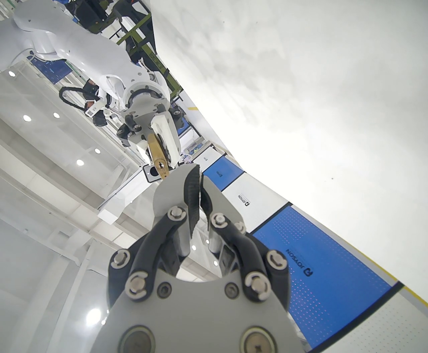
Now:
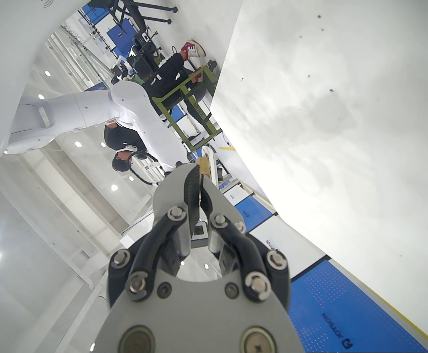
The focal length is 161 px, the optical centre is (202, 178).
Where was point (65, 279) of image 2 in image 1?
[48, 261]
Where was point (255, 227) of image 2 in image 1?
[228, 185]
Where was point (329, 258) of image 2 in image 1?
[291, 204]
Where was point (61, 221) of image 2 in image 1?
[28, 205]
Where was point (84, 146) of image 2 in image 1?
[34, 119]
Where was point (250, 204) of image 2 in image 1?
[223, 165]
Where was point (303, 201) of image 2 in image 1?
[252, 144]
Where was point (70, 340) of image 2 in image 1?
[67, 314]
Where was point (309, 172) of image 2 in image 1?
[249, 107]
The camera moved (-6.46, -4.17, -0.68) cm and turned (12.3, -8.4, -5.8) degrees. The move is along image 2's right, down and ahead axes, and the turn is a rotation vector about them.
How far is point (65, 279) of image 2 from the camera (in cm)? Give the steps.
Match in image 1: (48, 261)
Lens distortion: too large to triangulate
Depth ≈ 333.2 cm
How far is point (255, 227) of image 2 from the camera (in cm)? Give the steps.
Match in image 1: (228, 185)
Lens distortion: small
With the camera's turn undone = (228, 185) rotated by (-12.3, 8.4, 5.8) degrees = (252, 226)
Parallax in x = 252 − 255 = -3 px, too small to triangulate
Depth ≈ 335.5 cm
